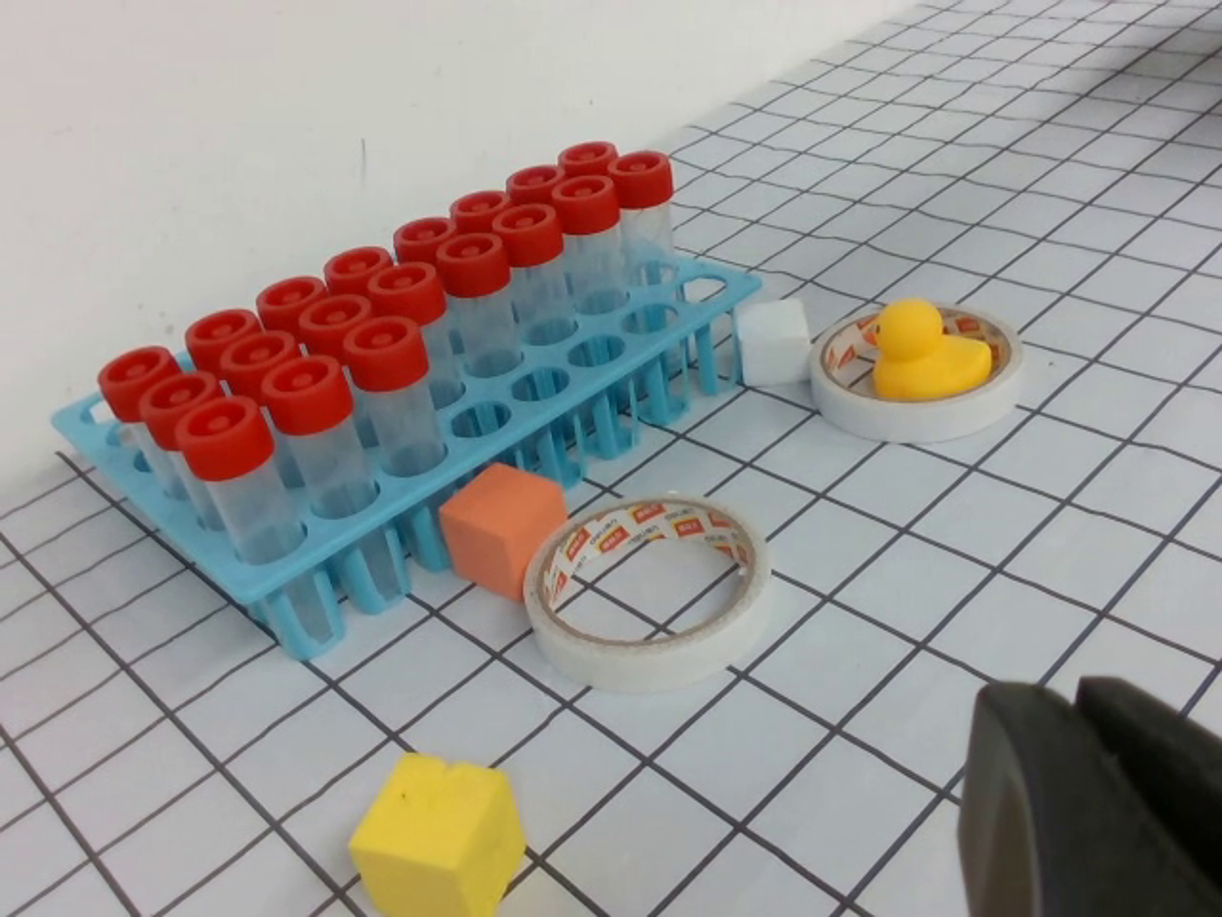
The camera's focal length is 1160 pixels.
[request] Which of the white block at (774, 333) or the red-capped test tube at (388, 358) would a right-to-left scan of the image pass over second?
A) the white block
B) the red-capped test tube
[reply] B) the red-capped test tube
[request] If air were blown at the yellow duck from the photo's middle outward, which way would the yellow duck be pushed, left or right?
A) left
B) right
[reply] B) right
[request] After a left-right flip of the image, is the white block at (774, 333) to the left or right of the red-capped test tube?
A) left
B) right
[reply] A) left
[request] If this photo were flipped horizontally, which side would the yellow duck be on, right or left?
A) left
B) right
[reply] A) left
